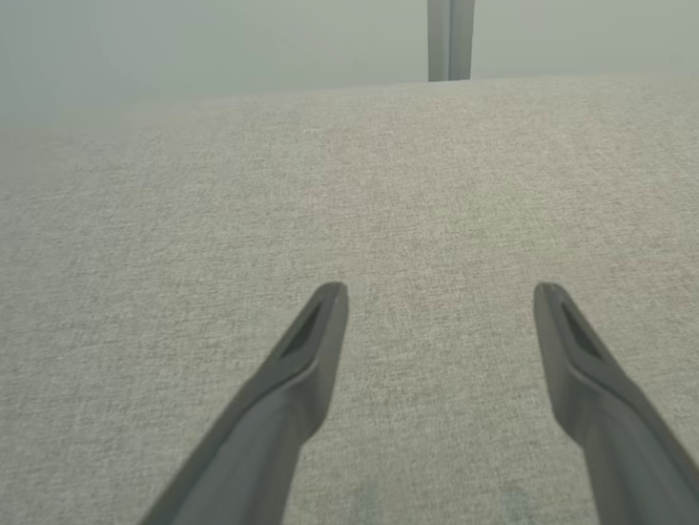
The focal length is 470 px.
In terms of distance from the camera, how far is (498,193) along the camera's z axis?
24.8cm

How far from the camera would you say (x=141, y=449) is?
0.553ft

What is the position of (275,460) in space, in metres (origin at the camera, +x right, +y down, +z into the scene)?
(-0.011, 0.030, 0.073)

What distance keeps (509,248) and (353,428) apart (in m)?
0.112

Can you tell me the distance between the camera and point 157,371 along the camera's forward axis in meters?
0.190

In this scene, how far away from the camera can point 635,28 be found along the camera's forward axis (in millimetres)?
676

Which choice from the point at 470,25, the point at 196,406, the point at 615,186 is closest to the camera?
the point at 196,406

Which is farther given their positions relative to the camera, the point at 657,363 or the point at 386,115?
the point at 386,115

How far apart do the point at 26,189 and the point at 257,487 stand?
1.023 feet

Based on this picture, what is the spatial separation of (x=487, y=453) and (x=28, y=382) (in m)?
0.176

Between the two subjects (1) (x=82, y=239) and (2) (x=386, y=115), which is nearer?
(1) (x=82, y=239)

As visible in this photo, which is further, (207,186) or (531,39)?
(531,39)

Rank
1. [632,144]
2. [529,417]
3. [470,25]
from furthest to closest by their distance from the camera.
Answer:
[470,25]
[632,144]
[529,417]

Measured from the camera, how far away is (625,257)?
7.92 inches

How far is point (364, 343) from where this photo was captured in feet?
0.613

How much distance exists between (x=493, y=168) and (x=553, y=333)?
0.660ft

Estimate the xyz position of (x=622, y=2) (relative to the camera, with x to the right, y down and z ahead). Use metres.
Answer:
(0.416, -0.403, 0.651)

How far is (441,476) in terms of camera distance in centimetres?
14.7

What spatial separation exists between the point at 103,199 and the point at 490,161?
226mm

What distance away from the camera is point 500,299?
0.636 ft

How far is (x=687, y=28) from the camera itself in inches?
26.47

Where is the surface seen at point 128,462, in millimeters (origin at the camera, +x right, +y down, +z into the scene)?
(-73, 67, 166)

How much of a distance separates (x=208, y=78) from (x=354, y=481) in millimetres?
690
